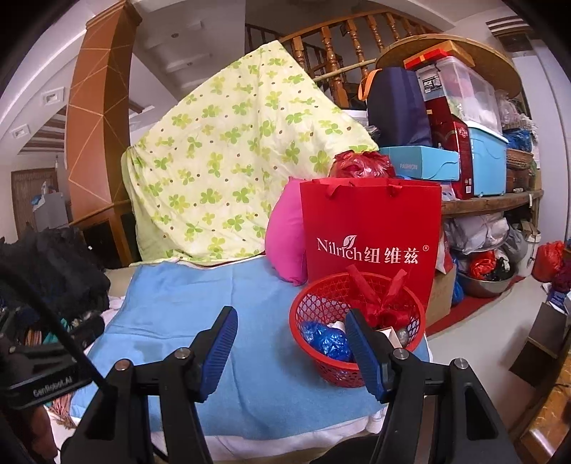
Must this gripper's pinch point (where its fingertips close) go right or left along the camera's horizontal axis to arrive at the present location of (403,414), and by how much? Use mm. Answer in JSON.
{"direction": "right", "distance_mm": 34}

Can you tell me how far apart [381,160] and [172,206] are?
1.12 m

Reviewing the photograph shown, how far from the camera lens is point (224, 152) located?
1.16 m

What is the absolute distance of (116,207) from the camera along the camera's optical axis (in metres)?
0.97

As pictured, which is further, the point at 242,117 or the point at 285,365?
the point at 242,117

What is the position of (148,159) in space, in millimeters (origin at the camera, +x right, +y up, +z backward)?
(-877, 578, -1083)

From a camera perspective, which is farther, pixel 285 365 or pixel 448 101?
pixel 448 101

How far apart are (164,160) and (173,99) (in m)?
3.19

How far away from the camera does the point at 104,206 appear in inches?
36.24

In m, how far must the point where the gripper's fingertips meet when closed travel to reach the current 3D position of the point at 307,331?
0.24

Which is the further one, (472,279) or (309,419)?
(472,279)

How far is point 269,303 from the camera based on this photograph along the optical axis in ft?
2.11

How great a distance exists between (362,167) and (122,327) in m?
0.94

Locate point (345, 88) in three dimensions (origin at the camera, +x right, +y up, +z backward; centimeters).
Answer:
(42.0, 120.8, -125.7)

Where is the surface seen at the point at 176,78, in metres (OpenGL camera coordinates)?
(-1.865, 2.875, -2.417)

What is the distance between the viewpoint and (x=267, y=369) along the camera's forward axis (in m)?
0.40

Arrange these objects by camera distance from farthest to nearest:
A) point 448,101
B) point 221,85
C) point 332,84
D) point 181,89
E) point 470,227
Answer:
point 181,89 → point 332,84 → point 221,85 → point 470,227 → point 448,101

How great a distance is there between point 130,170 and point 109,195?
22.2 centimetres

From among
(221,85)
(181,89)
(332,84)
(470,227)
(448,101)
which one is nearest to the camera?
(448,101)

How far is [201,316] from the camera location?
0.61m

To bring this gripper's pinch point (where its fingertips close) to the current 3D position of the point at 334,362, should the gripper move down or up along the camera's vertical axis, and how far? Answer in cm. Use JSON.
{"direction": "down", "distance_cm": 11.9}

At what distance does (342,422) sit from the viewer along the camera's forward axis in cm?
31.2

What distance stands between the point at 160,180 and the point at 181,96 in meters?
3.21

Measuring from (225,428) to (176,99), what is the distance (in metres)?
4.49

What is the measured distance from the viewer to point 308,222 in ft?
1.82

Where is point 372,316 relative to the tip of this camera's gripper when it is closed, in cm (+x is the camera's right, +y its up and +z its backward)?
(14.2, -7.4, -21.8)

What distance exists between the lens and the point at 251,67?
103.3 centimetres
